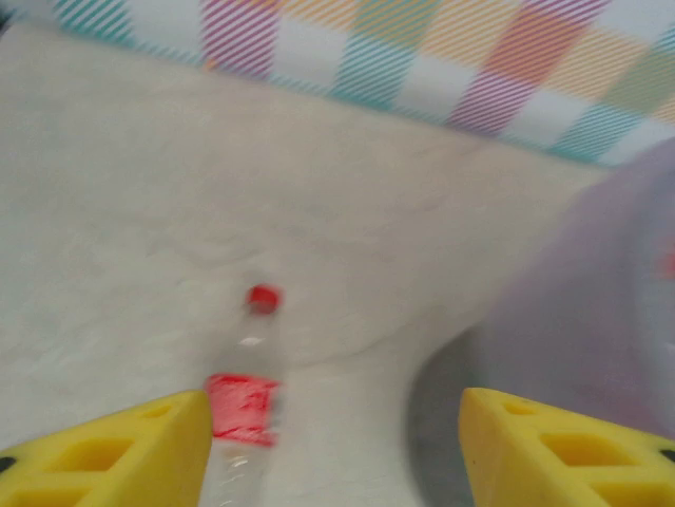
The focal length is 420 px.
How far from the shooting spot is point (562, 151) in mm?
645

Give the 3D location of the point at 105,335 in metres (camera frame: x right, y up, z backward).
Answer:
(-0.193, -0.069, -0.351)

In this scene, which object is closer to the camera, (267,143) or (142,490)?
(142,490)

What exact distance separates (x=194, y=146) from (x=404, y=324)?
29.9 cm

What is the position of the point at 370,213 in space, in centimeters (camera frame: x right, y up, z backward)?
(4.5, 4.7, -47.7)

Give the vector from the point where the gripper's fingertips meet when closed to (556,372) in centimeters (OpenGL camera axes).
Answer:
(10.0, -1.7, -9.1)

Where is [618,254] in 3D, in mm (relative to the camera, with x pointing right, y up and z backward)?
(114, 0, -163)

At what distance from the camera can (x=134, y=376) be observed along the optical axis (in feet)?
1.124

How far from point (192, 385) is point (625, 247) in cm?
32.2

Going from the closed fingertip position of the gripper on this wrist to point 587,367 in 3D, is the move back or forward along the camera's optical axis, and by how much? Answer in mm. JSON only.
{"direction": "forward", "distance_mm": 72}

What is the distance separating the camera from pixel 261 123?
19.57 inches

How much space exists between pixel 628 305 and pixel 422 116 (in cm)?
49.0

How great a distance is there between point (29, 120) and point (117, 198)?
0.129 m

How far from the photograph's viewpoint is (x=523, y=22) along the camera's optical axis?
47.6 cm

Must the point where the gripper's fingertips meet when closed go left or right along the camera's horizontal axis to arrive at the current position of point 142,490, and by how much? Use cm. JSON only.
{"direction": "left", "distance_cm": 2.9}

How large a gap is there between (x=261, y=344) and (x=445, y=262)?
22.8 cm

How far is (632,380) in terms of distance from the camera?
0.476ft

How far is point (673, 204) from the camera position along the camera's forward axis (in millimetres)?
167

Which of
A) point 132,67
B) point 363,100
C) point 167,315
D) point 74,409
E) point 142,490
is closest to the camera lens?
point 142,490

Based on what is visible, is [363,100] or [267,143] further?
[363,100]

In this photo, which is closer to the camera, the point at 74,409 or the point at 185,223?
the point at 74,409

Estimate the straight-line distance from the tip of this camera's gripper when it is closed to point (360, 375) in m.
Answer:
0.308

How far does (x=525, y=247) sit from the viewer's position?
513 mm

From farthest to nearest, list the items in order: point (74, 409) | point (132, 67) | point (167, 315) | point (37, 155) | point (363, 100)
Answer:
point (363, 100)
point (132, 67)
point (37, 155)
point (167, 315)
point (74, 409)

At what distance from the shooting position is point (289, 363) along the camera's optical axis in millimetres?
379

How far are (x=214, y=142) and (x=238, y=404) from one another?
0.977 feet

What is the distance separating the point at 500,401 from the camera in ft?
0.265
